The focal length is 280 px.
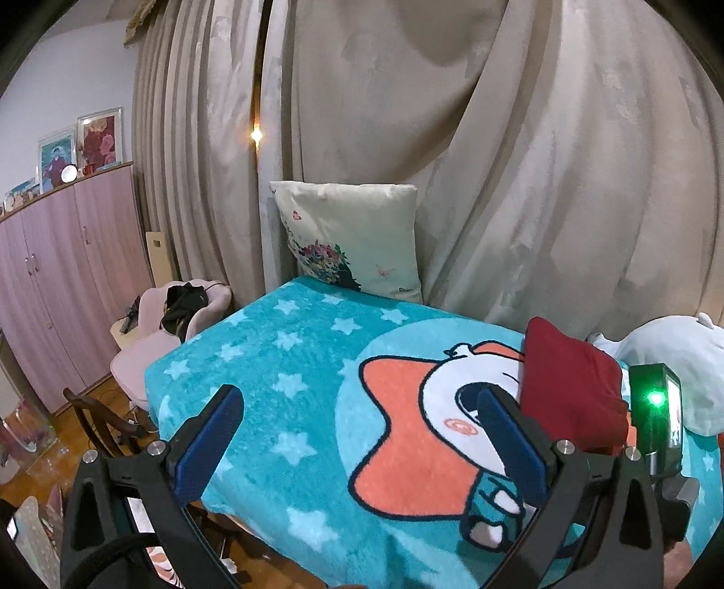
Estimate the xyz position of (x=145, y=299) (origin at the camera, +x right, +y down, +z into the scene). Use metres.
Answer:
(-0.960, -0.024, 0.971)

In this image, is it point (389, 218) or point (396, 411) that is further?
point (389, 218)

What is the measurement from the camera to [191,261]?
1137 millimetres

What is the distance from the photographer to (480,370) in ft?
1.39

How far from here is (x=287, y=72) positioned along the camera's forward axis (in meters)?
0.52

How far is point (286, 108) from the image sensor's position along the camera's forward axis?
22.52 inches

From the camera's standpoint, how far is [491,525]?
0.675 feet

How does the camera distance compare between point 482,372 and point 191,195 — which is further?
point 191,195

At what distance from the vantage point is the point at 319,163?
623 mm

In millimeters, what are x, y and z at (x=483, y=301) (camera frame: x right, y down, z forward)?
(277, -8, 590)

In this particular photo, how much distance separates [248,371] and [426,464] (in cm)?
31.0

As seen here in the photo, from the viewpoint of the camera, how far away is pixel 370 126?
0.51 metres

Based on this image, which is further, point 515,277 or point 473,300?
point 473,300

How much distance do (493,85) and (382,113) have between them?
239 millimetres

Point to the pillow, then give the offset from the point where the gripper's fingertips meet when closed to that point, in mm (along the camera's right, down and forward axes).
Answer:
(353, 240), offset (-15, -161, 408)

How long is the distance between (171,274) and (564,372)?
153.7 centimetres

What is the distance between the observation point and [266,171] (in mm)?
621

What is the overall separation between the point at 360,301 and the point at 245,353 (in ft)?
0.92
